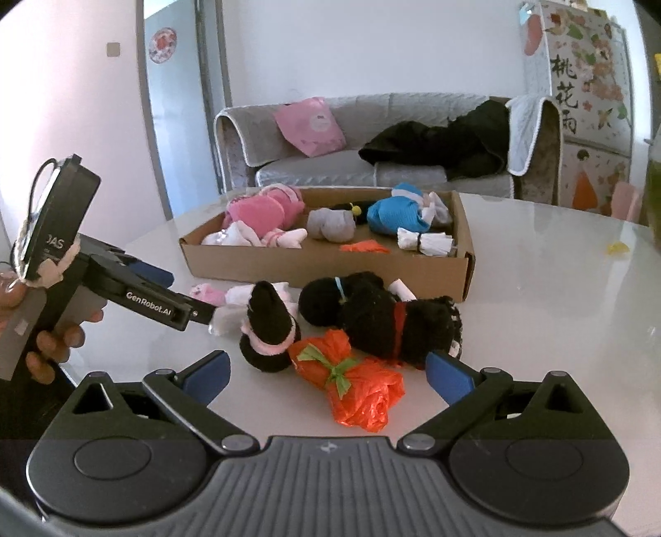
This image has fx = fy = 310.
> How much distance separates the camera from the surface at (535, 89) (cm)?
110.4 cm
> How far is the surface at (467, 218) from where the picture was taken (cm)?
45.2 cm
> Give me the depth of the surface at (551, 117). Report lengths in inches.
31.7 in
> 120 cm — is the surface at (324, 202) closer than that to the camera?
Yep
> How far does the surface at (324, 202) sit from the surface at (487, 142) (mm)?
967 mm
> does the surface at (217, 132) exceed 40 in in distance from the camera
Yep
